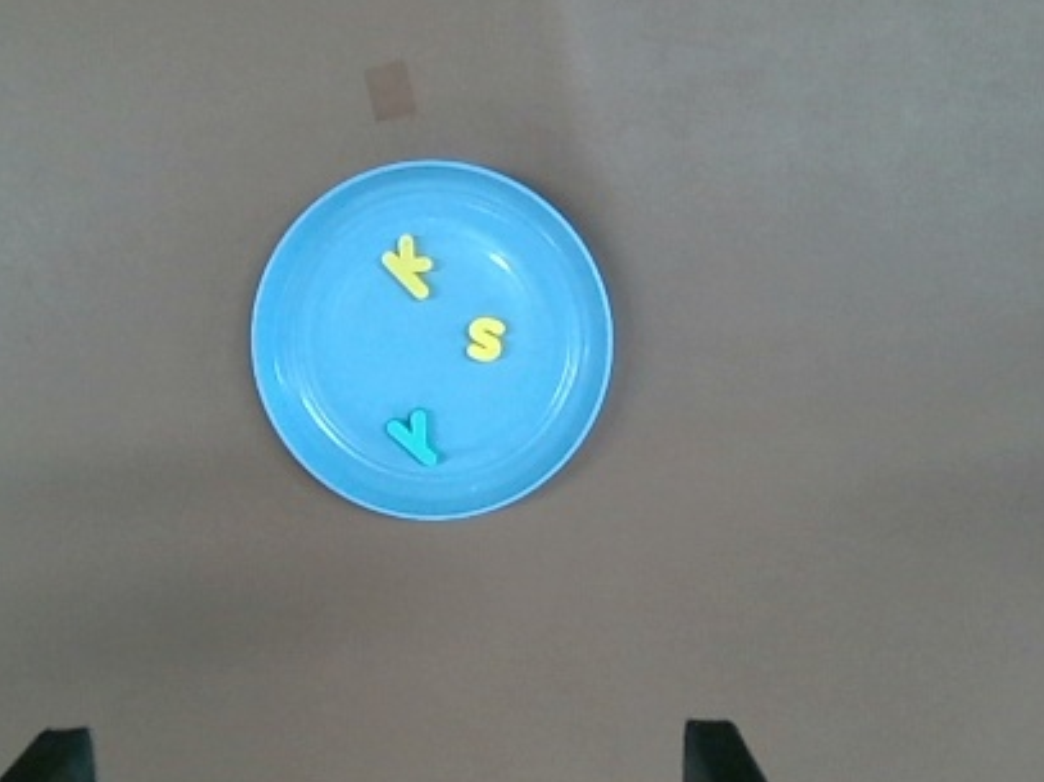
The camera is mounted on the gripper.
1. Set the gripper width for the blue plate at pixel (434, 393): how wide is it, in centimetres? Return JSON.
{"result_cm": 19.7}
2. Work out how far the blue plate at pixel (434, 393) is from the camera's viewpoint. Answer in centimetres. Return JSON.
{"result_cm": 56.5}
